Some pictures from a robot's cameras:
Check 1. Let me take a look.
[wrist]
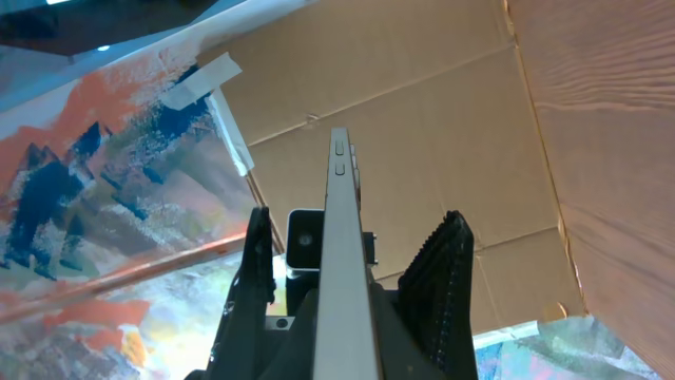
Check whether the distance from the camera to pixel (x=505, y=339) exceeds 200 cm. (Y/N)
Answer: N
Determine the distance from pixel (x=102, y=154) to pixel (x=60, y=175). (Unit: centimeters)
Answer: 13.2
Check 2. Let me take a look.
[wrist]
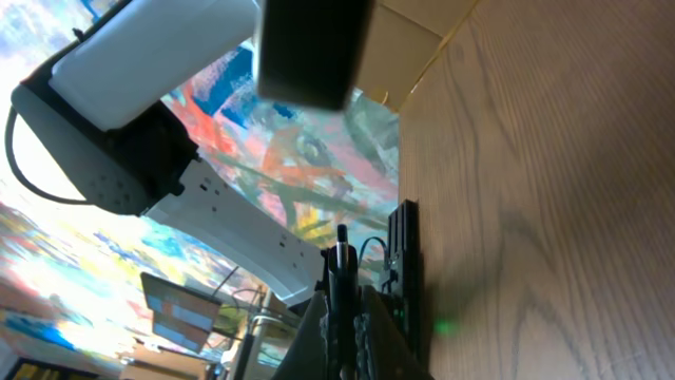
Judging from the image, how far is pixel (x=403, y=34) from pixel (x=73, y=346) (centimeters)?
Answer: 400.7
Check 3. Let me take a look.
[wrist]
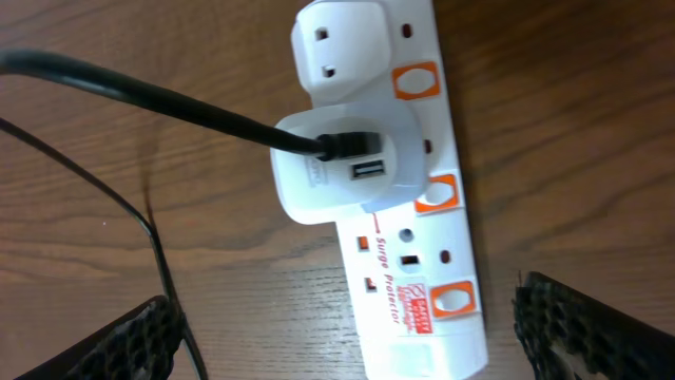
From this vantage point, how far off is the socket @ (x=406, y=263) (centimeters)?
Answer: 17.5
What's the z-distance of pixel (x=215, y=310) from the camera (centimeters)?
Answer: 24.8
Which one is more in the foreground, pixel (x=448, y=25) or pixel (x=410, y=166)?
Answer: pixel (x=410, y=166)
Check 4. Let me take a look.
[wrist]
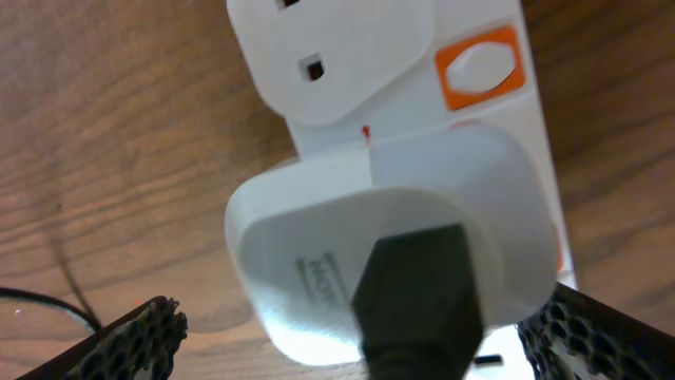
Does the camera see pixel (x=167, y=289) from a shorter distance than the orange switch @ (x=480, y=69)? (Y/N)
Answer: N
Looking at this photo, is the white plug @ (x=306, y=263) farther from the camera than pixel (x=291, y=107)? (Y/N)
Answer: N
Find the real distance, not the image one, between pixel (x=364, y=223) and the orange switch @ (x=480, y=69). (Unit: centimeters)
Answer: 5.1
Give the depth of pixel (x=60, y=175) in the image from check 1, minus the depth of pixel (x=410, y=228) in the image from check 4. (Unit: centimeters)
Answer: 75.0
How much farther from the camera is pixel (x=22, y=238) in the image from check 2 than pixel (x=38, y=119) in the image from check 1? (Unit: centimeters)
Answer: 101.7
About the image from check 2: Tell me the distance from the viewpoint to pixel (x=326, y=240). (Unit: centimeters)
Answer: 135.2
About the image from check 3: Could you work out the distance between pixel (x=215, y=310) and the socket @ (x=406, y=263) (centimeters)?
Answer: 15.2
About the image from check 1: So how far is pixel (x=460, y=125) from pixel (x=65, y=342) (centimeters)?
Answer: 115.1
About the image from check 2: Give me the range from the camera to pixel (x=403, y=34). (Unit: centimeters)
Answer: 74.1
